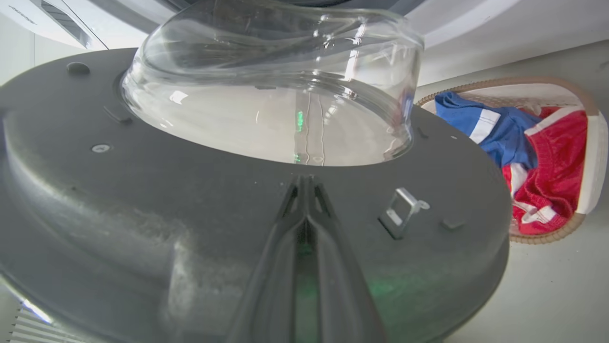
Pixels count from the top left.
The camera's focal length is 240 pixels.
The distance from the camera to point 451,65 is 42 centimetres.
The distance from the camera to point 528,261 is 44 centimetres.
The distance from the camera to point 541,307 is 42 centimetres.
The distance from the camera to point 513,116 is 39 centimetres.
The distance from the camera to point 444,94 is 45 centimetres.
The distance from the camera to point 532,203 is 34 centimetres.
